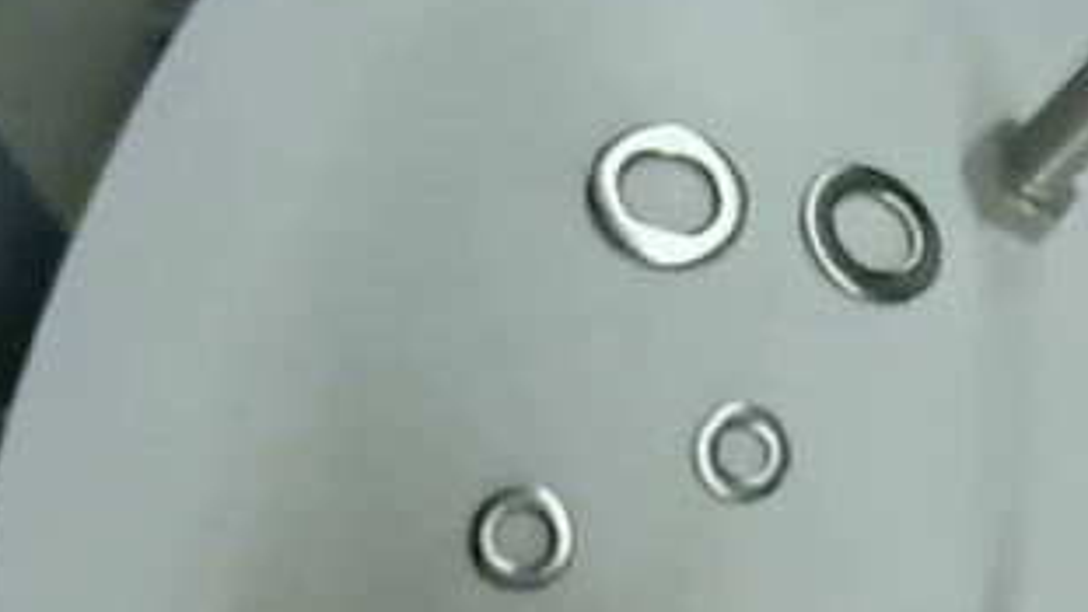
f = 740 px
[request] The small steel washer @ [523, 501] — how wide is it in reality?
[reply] 18 mm
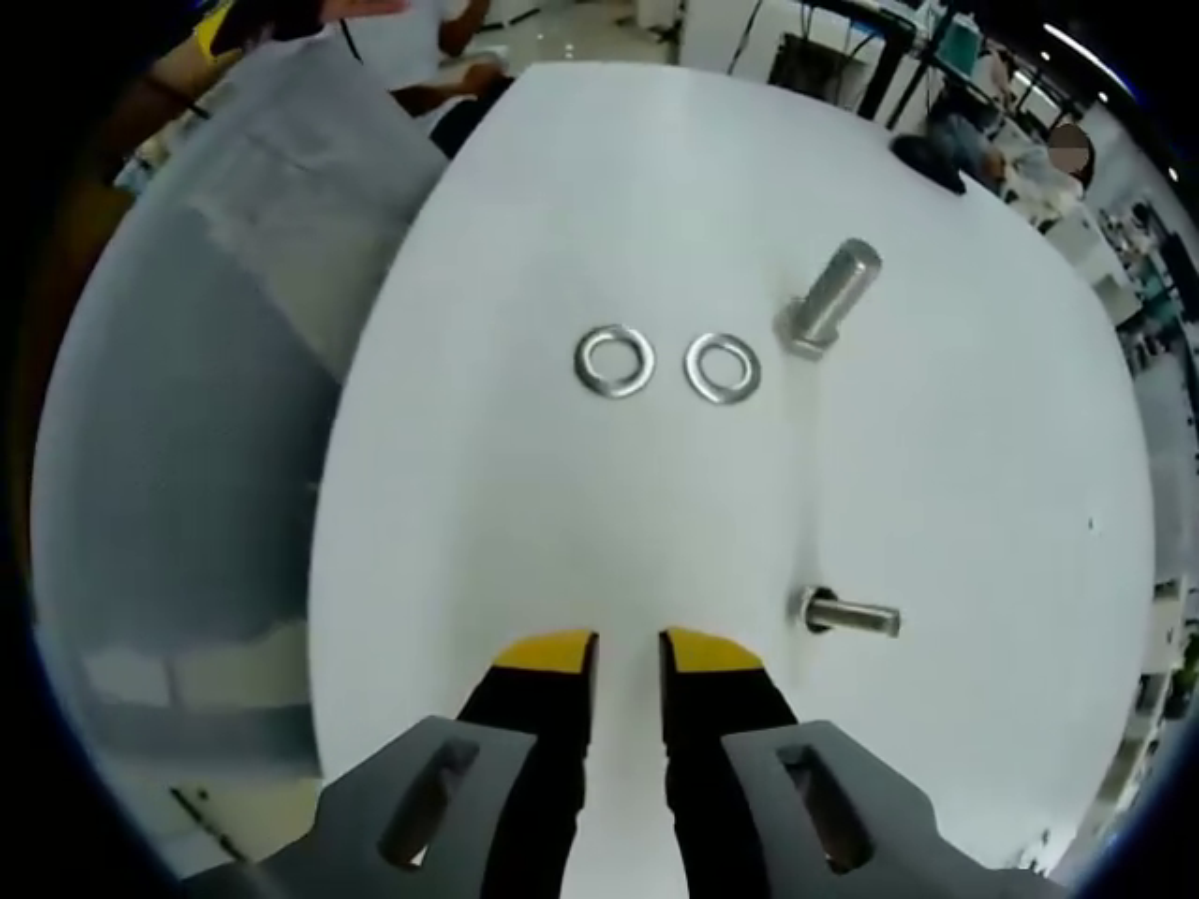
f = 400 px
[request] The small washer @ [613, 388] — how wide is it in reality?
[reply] 35 mm
